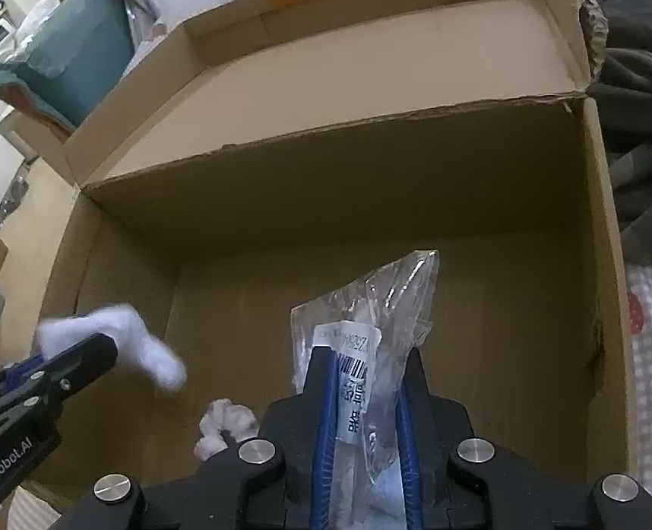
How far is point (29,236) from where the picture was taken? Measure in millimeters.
1838 mm

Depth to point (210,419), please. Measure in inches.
10.2 in

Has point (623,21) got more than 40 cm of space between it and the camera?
nope

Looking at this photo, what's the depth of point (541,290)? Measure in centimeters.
22.2 cm

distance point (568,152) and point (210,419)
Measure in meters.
0.233 m

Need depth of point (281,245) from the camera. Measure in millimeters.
296 mm

